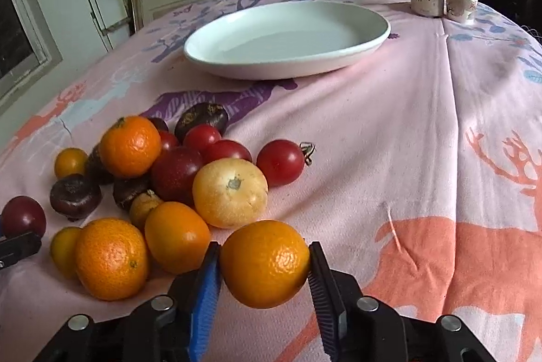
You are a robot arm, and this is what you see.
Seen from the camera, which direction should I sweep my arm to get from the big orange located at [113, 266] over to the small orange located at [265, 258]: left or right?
right
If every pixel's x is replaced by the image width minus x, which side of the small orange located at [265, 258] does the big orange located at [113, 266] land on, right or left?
right
